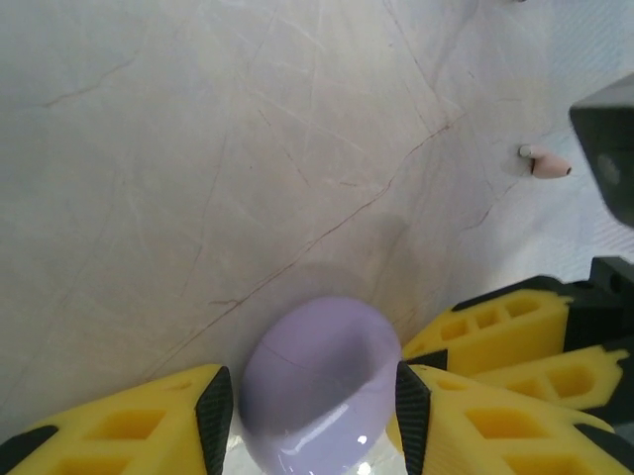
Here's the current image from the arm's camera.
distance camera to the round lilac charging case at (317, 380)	9.2 cm.
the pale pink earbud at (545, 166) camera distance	19.1 cm.
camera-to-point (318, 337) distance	9.4 cm.
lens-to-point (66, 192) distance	6.5 cm.
